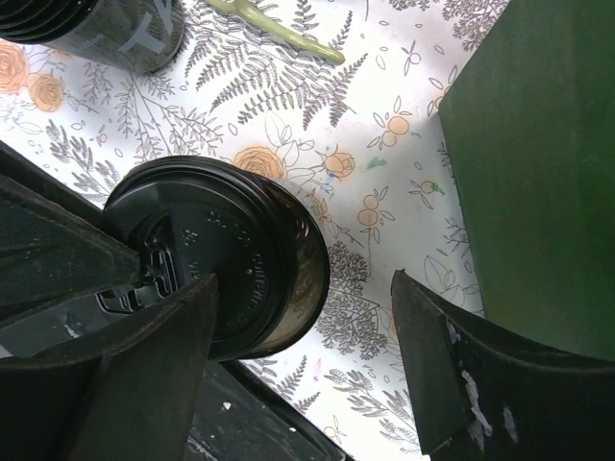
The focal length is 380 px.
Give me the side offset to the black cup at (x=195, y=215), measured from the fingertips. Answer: Left by 0.04 m.
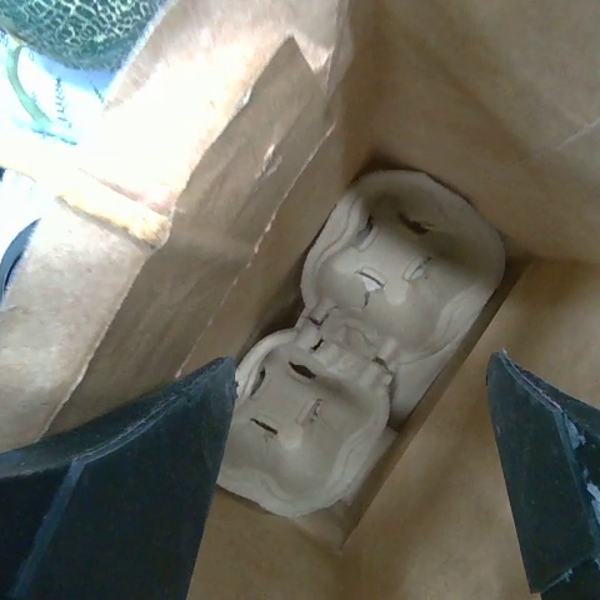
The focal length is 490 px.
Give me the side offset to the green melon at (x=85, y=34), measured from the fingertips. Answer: Left by 0.15 m.
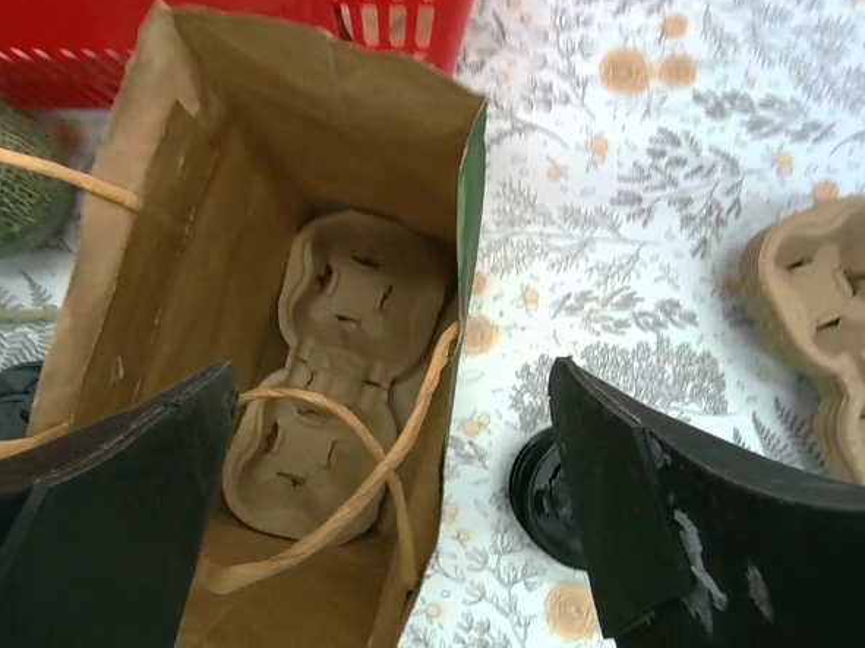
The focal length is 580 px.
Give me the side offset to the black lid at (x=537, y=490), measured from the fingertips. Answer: Right by 0.09 m.
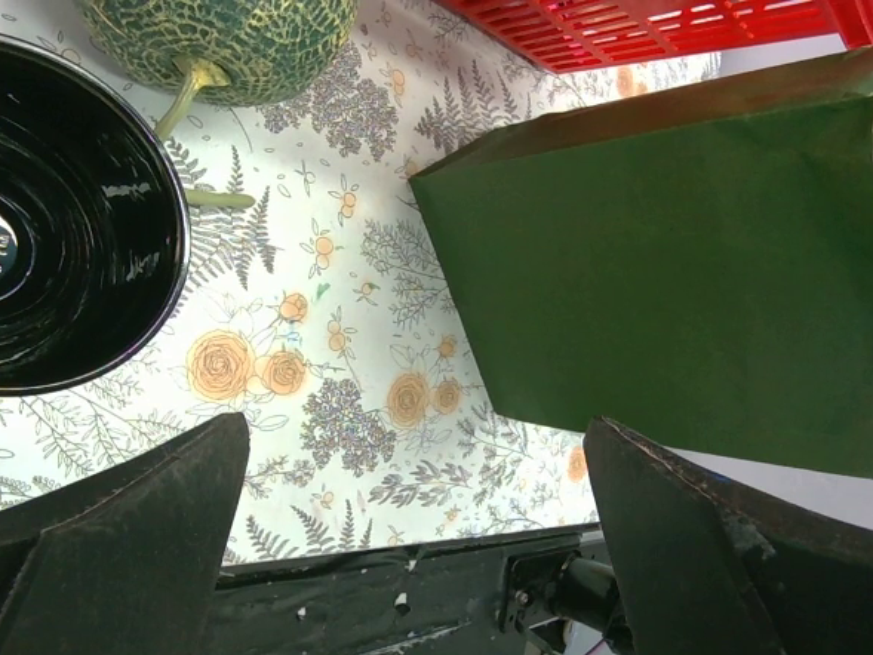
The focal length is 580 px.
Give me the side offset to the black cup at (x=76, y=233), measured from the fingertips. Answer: Left by 0.13 m.
